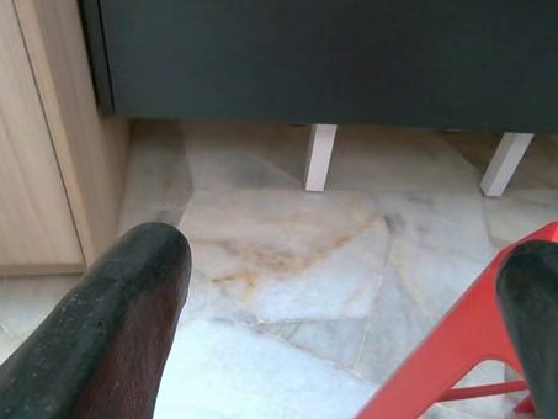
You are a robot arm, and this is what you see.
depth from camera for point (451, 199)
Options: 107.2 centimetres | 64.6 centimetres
107.2 centimetres
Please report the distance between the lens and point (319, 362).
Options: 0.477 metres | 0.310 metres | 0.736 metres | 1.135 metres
0.736 metres
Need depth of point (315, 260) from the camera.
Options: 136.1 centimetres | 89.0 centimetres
89.0 centimetres
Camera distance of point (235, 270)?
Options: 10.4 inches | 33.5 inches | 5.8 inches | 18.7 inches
33.5 inches
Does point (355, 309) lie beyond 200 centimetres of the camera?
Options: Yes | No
No
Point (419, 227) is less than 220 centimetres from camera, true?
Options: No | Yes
Yes
